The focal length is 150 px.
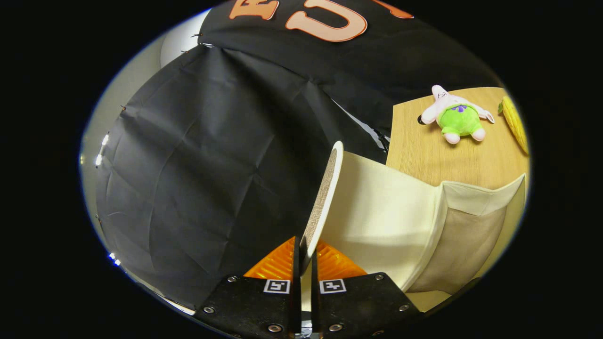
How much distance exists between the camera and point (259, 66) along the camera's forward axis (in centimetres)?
62.2

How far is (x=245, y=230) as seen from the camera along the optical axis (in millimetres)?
606

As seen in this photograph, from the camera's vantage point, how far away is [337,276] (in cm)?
7.9

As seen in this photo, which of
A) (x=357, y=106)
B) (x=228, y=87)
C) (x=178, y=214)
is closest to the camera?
(x=178, y=214)

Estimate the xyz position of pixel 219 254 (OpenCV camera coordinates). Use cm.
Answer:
(-40.4, 42.1, 55.3)

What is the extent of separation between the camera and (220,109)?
58.6cm

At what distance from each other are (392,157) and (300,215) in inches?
19.37

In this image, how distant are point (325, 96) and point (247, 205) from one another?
30.30 inches

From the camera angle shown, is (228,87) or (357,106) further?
(357,106)

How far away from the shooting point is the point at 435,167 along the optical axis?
31.8 centimetres

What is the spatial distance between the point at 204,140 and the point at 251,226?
0.492 m

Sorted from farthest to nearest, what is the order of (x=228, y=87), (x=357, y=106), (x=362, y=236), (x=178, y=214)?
(x=357, y=106), (x=228, y=87), (x=178, y=214), (x=362, y=236)

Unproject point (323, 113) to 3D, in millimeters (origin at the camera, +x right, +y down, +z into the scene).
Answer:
(98, -396, 786)

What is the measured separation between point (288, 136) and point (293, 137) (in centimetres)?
2.9

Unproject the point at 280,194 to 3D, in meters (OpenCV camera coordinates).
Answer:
(-0.113, 0.096, 0.674)

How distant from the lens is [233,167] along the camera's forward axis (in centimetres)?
61.2

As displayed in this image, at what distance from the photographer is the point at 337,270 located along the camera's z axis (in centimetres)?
8.7

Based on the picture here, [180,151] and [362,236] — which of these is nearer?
[362,236]

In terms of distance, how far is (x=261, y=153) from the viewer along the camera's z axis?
0.653m

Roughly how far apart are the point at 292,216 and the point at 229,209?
0.942 ft

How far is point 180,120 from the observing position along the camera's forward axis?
0.518m

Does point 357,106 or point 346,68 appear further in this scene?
point 357,106

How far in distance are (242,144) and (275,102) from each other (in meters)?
0.307
